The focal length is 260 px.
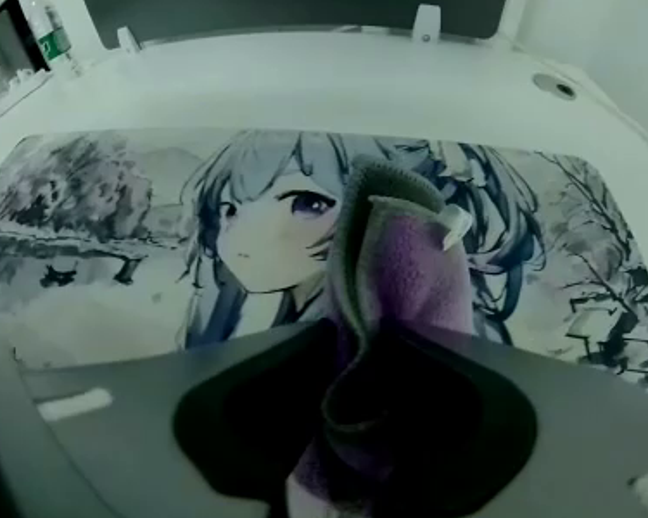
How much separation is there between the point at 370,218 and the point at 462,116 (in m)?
0.183

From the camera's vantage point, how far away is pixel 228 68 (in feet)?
0.930

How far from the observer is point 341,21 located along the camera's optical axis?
0.294 m

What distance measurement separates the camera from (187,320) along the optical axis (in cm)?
14.5

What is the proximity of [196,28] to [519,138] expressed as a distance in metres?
0.543

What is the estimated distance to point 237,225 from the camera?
169mm

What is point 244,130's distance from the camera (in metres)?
0.213

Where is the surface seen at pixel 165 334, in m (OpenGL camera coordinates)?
(-0.089, -0.045, -0.143)

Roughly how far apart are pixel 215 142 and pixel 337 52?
21.6 cm

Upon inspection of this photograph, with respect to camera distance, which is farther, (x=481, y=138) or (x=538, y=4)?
(x=538, y=4)

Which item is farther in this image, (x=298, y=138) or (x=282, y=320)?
(x=298, y=138)

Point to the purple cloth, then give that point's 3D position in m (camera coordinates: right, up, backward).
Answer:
(405,268), at (0.034, -0.005, -0.107)

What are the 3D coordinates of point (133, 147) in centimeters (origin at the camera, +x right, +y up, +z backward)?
(-19.5, 10.0, -22.2)

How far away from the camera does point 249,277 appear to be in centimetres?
15.3

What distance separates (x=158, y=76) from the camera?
0.301 metres

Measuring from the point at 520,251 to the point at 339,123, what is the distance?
0.576 ft

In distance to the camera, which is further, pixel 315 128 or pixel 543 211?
pixel 315 128

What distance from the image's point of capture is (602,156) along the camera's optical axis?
161 millimetres
